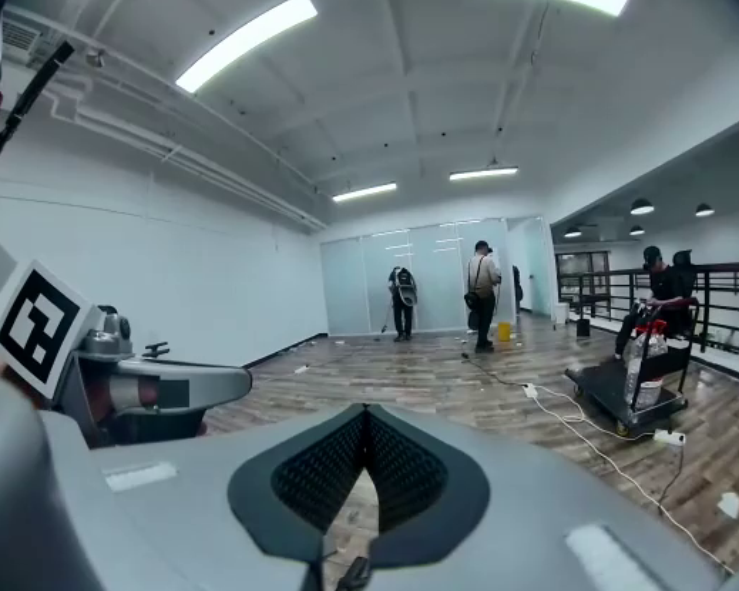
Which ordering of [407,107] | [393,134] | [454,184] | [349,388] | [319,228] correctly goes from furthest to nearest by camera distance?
[319,228]
[454,184]
[393,134]
[407,107]
[349,388]

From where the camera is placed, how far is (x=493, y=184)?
169.32 inches

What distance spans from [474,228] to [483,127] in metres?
2.11

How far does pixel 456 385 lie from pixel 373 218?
13.752ft

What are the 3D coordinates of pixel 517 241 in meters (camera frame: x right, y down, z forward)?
(3.892, -1.430, 4.956)

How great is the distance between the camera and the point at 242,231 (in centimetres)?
330.1

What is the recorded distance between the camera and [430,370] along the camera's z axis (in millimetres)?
2511

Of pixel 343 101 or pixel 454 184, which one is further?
pixel 454 184

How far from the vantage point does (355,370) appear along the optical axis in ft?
9.18

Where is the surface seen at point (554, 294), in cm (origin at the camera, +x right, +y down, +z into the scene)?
(421.6, -4.2, 404.5)

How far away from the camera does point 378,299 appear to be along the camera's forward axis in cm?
511.1

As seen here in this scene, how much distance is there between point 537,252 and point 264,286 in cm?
617.4

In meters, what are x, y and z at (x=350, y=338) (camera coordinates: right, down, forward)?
(-0.438, 1.008, 5.015)

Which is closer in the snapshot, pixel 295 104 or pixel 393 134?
pixel 295 104

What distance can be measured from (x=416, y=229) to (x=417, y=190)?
98.2 centimetres

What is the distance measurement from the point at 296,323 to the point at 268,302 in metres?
0.95

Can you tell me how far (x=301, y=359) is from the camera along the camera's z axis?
11.593 ft

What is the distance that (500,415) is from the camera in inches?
54.62

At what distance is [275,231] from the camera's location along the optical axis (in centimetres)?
413.9

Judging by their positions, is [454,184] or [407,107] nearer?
[407,107]

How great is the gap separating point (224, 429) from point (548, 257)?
6268mm

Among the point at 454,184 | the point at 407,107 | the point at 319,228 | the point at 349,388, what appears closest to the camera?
the point at 349,388

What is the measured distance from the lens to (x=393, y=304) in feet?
14.04
